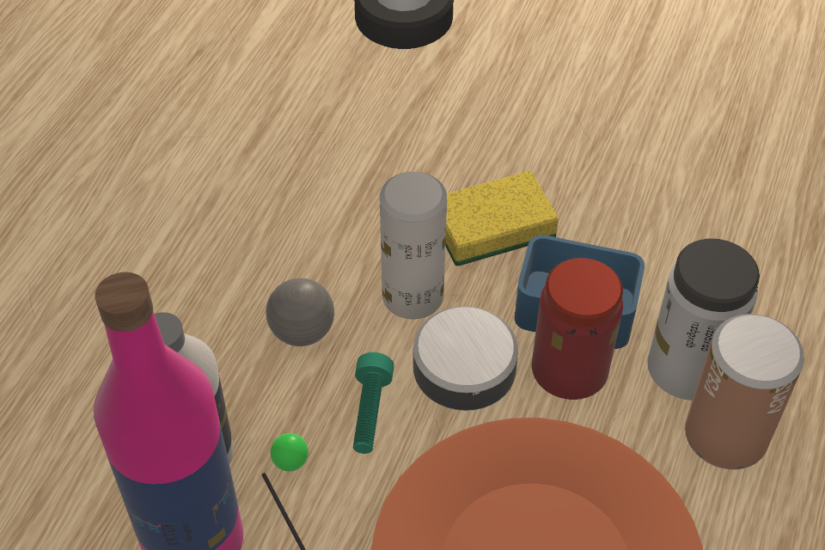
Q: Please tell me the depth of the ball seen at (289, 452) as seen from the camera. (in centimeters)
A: I'd estimate 96.4 centimeters.
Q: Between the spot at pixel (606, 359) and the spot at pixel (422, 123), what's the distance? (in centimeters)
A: 34.7 centimeters
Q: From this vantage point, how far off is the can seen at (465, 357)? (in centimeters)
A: Depth: 101.0 centimeters.
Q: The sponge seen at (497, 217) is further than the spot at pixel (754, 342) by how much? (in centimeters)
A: Roughly 20.0 centimeters farther from the camera.
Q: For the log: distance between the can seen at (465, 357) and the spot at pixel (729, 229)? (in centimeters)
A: That's roughly 29.8 centimeters.
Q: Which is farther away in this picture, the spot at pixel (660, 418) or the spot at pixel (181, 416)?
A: It's the spot at pixel (660, 418).
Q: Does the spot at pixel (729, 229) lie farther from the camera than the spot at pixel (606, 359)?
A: Yes
